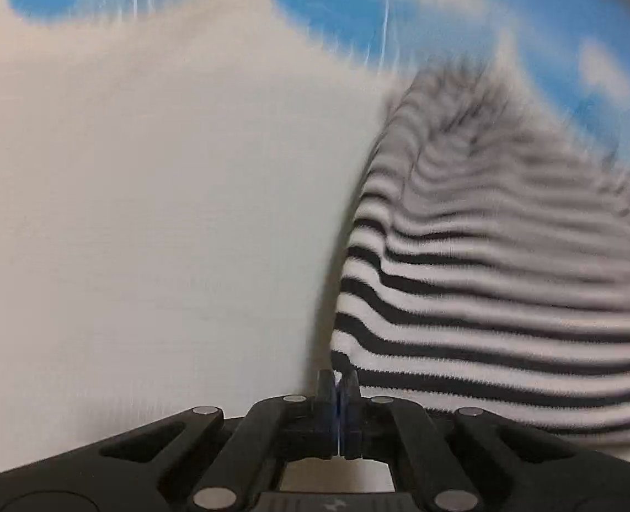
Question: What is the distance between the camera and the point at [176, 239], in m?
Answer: 0.209

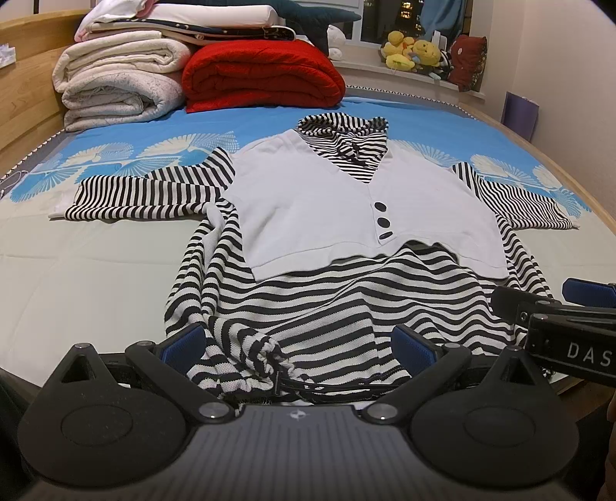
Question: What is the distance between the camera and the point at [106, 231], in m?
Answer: 0.388

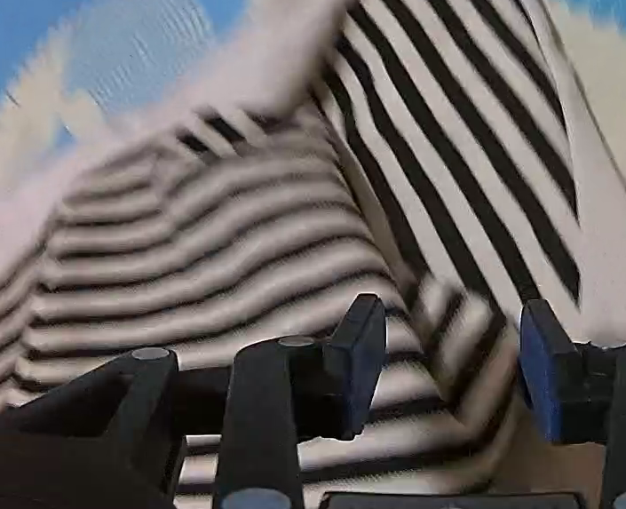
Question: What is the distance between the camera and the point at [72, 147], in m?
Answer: 0.443

